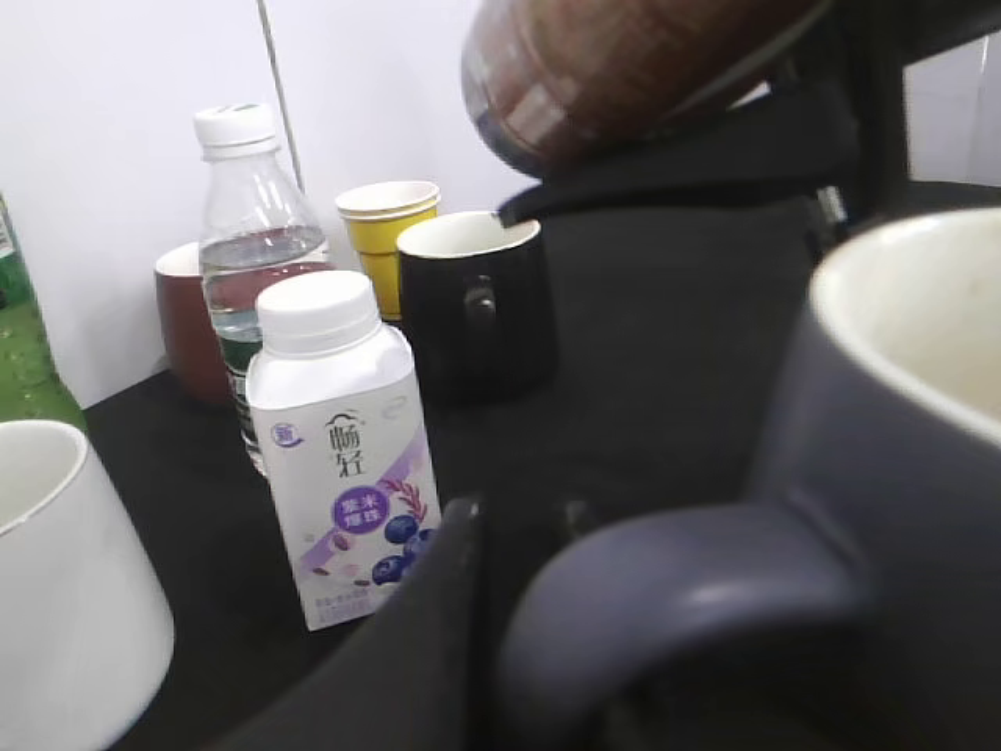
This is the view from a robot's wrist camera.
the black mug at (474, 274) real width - 8.0 cm.
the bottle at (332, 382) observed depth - 24.8 cm.
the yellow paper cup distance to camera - 49.7 cm.
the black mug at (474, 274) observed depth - 38.6 cm.
